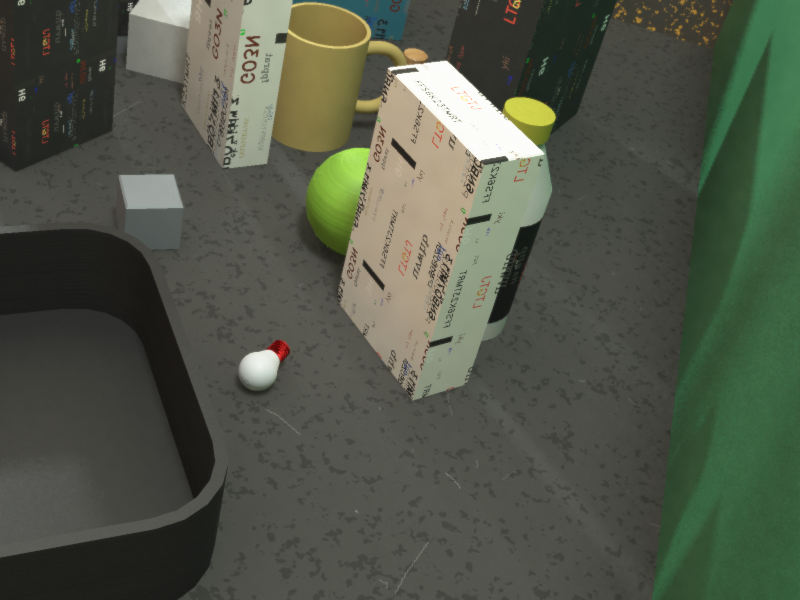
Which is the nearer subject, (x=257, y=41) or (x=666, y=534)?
(x=666, y=534)

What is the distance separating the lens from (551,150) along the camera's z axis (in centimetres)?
93.2

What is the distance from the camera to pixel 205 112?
0.827 metres

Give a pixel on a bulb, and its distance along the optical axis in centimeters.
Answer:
(262, 366), 64.5 centimeters

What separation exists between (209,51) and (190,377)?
1.039 ft

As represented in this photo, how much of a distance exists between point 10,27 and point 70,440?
0.269 meters

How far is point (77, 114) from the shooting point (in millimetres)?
785

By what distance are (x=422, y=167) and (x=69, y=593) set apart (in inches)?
11.03

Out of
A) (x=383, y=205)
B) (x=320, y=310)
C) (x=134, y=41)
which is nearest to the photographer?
(x=383, y=205)

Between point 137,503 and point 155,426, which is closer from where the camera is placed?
point 137,503

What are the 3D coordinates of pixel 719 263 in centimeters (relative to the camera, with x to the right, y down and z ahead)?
(20.5, -2.3, 73.2)

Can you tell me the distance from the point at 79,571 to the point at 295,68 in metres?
0.434

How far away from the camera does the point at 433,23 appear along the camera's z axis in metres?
1.064

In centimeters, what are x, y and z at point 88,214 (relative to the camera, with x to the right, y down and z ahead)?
(-20.4, -5.6, 74.8)

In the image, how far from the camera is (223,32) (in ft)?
2.535

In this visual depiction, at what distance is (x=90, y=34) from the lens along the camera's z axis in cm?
75.4

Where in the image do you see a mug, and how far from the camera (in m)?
(324, 76), 0.817 m

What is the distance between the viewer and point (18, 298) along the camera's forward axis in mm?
655

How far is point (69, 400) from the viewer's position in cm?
62.0
